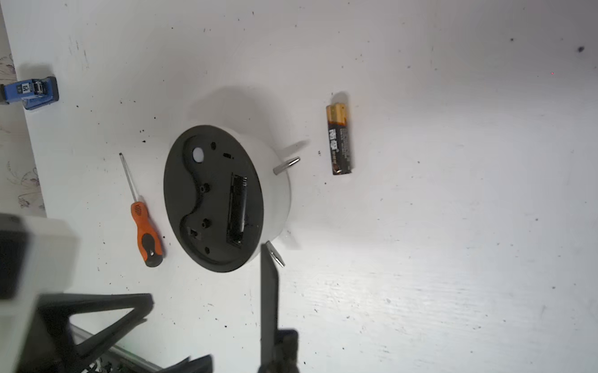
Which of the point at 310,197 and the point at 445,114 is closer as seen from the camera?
the point at 445,114

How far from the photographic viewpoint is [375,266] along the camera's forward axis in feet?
0.775

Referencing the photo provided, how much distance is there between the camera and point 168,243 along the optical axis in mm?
372

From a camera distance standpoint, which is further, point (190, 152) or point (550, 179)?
point (190, 152)

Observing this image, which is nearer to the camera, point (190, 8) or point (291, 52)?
point (291, 52)

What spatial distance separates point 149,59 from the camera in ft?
1.133

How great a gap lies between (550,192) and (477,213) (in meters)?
0.036

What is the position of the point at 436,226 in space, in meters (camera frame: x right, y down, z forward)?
(0.092, 0.026, 0.212)

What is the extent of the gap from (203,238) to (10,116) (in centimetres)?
67.1

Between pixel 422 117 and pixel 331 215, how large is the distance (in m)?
0.093

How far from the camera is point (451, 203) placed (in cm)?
20.6

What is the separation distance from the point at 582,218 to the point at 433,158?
79 millimetres

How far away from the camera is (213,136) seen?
0.227m

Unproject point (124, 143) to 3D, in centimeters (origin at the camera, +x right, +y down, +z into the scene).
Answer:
(-23.9, -5.4, 39.6)

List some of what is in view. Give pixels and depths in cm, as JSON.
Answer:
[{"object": "face-down alarm", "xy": [216, 198], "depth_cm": 23.4}]

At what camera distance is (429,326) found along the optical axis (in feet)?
0.725

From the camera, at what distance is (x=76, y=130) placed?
0.465m

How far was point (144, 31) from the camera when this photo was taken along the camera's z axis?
34.4 cm
